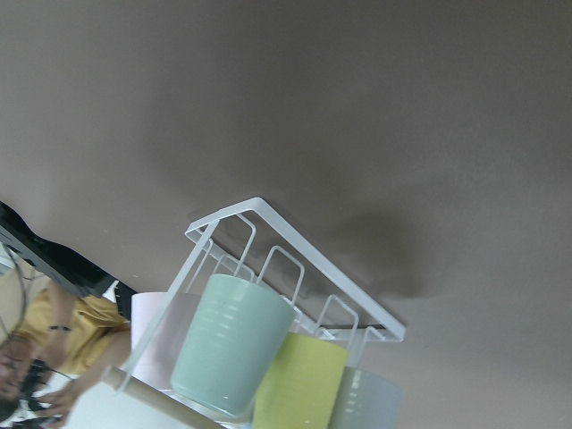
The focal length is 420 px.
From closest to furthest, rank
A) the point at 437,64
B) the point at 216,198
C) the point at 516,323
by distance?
the point at 437,64, the point at 216,198, the point at 516,323

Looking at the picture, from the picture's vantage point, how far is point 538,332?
412mm

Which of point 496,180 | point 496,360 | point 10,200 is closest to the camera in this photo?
point 496,180

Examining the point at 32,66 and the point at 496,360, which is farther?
the point at 496,360

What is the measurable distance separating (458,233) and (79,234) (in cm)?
53.4

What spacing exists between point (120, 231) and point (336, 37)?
43.7 cm

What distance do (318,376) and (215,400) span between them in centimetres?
8.3

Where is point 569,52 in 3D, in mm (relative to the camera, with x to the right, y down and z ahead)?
(118, -69, 173)

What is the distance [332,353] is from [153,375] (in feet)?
0.552

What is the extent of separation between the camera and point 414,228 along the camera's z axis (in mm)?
324

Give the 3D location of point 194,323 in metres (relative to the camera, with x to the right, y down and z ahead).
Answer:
(-0.067, 0.077, 0.301)

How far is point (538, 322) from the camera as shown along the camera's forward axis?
39.5cm

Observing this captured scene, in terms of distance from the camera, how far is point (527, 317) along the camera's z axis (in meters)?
0.393

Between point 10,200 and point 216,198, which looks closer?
point 216,198

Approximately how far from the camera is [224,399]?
0.877ft

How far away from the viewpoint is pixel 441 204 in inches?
11.30

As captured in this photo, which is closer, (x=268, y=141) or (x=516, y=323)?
(x=268, y=141)

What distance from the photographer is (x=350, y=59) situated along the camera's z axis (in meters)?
0.210

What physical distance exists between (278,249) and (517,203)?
0.237m

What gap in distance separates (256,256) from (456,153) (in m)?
0.281

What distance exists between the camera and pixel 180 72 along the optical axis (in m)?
0.257

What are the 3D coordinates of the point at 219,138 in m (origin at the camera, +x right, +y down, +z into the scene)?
(-0.049, -0.058, 0.303)

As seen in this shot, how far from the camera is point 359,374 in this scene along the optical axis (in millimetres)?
339
